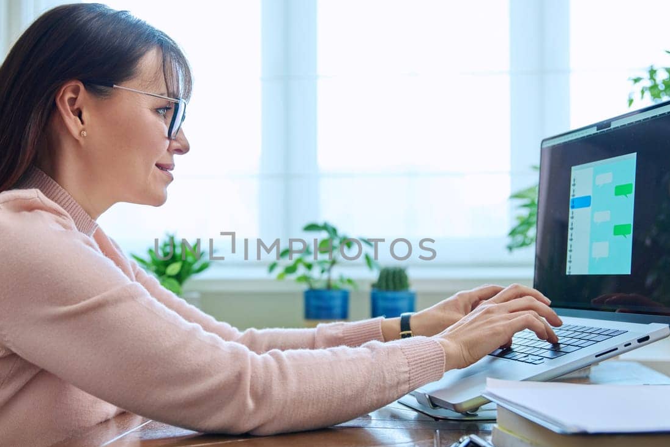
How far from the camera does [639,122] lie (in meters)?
1.08

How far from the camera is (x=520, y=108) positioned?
2464mm

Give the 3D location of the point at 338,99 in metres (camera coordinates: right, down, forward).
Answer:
(0.01, -0.40, 2.51)

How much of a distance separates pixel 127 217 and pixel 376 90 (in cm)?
90

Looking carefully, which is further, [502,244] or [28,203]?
[502,244]

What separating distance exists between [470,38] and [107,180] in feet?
5.64

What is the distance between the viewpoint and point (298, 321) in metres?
2.36

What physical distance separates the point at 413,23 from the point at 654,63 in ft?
2.39

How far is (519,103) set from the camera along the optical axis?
2465 mm

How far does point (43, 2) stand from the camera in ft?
8.37

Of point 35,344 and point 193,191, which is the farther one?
point 193,191

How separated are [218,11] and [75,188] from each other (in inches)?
66.1

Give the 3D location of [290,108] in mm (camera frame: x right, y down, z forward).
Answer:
(-146, -374, 2533)

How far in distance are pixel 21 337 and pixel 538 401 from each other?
0.50 m

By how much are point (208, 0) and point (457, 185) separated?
3.30ft

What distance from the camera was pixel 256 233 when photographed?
8.29ft

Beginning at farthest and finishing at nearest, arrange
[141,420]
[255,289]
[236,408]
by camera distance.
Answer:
[255,289], [141,420], [236,408]

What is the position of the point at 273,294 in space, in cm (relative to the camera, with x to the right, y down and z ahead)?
(-19, 22, 240)

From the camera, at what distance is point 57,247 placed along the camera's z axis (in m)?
0.75

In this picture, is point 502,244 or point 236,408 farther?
point 502,244

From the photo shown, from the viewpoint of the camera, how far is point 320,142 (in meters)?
2.52

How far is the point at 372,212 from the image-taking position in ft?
8.13

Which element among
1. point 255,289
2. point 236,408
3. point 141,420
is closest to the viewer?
point 236,408
